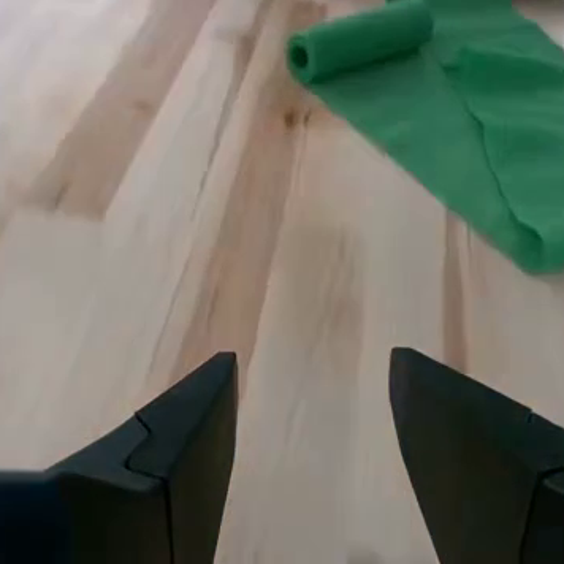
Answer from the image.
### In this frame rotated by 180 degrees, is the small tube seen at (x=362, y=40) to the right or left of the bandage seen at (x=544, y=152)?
right

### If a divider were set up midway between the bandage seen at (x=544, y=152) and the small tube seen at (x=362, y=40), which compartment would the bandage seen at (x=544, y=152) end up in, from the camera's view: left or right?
right

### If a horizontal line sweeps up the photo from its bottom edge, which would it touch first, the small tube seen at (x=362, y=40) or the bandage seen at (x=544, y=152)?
the bandage

